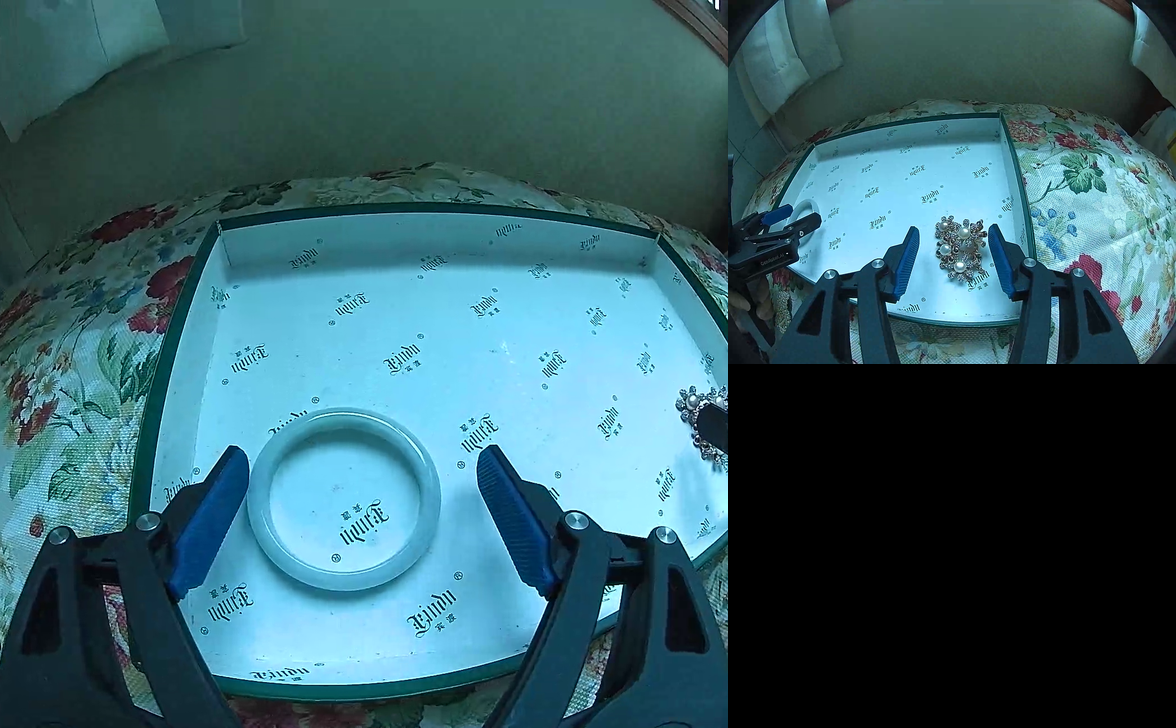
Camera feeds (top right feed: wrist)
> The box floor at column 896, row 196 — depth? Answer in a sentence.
The depth of the box floor at column 896, row 196 is 175 millimeters.
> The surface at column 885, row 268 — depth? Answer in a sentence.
The depth of the surface at column 885, row 268 is 73 millimeters.
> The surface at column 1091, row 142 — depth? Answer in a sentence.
The depth of the surface at column 1091, row 142 is 225 millimeters.
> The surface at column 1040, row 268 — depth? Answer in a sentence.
The depth of the surface at column 1040, row 268 is 70 millimeters.
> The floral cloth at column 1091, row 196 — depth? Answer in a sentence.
The depth of the floral cloth at column 1091, row 196 is 144 millimeters.
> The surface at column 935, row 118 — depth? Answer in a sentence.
The depth of the surface at column 935, row 118 is 206 millimeters.
